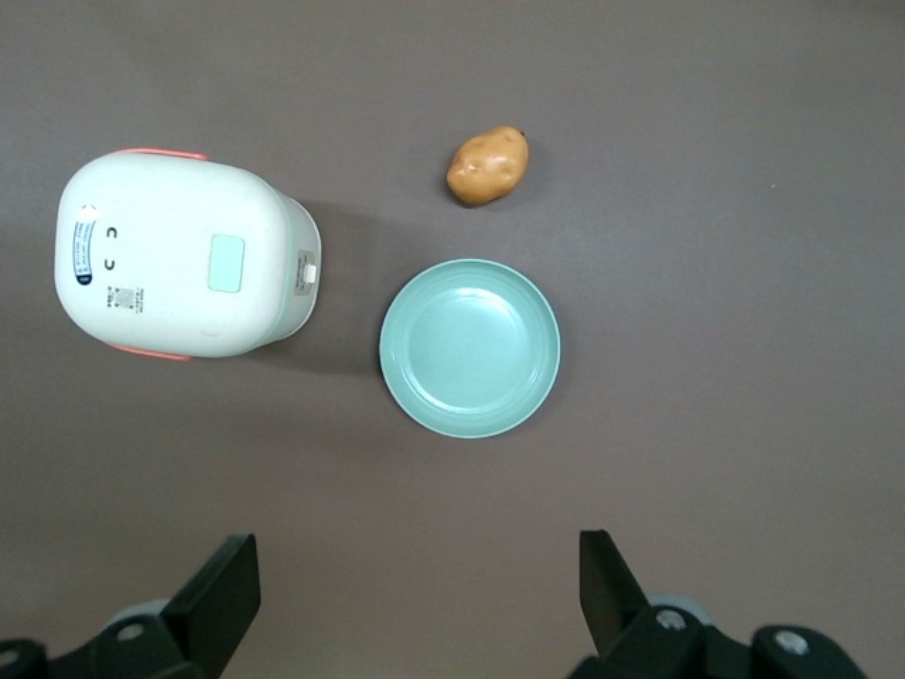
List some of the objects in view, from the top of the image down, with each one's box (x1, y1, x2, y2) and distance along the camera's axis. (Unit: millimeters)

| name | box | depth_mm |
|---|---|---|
| brown potato | [447, 126, 529, 207] | 552 |
| white rice cooker | [55, 149, 321, 359] | 432 |
| turquoise plate | [380, 259, 560, 439] | 617 |

